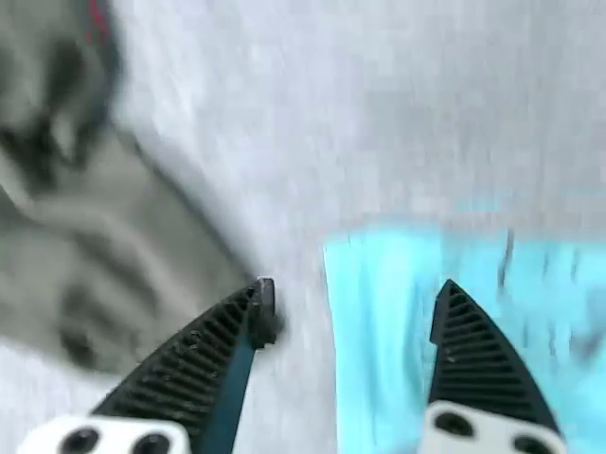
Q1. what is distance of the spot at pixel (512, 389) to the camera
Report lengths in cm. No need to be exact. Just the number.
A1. 9

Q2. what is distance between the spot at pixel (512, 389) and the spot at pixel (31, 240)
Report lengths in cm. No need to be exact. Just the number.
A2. 23

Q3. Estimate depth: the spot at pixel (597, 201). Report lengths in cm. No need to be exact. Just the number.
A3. 22

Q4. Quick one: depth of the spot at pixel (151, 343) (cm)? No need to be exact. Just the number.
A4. 24

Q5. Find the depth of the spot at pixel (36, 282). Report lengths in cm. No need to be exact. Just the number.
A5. 23

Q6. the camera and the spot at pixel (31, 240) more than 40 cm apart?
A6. No.

